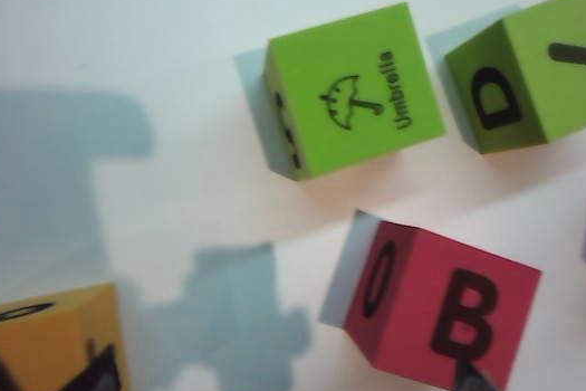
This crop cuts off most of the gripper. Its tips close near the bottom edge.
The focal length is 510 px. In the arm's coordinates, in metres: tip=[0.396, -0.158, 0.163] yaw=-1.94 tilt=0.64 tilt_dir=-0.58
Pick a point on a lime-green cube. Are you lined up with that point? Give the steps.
Lime-green cube: pixel (347, 80)
Going straight down, the gripper lands at: (264, 294)
Gap right in the image ≈ 0.023 m
Gap up in the image ≈ 0.079 m
Image right, in the arm's axes = (cos(yaw), sin(yaw)) = (cos(-1.94), sin(-1.94)) = (-0.361, -0.933)
Image up, in the arm's axes = (-sin(yaw), cos(yaw)) = (0.933, -0.361)
Move = gap right · image right + gap up · image up = 0.023 · (-0.361, -0.933) + 0.079 · (0.933, -0.361) = (0.065, -0.050) m
Target = tip + move = (0.396, -0.158) + (0.065, -0.050) = (0.461, -0.208) m
Length of the move = √(0.065² + (-0.050)²) = 0.082 m
Lined up (within 0.02 m)? 0.082 ≥ 0.02, so no
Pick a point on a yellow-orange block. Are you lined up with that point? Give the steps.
Yellow-orange block: pixel (31, 344)
Going straight down, the gripper lands at: (264, 294)
Gap right in the image ≈ -0.070 m
Gap up in the image ≈ -0.009 m
Image right, in the arm's axes = (cos(yaw), sin(yaw)) = (cos(-1.94), sin(-1.94)) = (-0.361, -0.933)
Image up, in the arm's axes = (-sin(yaw), cos(yaw)) = (0.933, -0.361)
Move = gap right · image right + gap up · image up = -0.070 · (-0.361, -0.933) + (-0.009) · (0.933, -0.361) = (0.017, 0.069) m
Target = tip + move = (0.396, -0.158) + (0.017, 0.069) = (0.413, -0.089) m
Length of the move = √(0.017² + 0.069²) = 0.071 m
Lined up (within 0.02 m)? 0.071 ≥ 0.02, so no
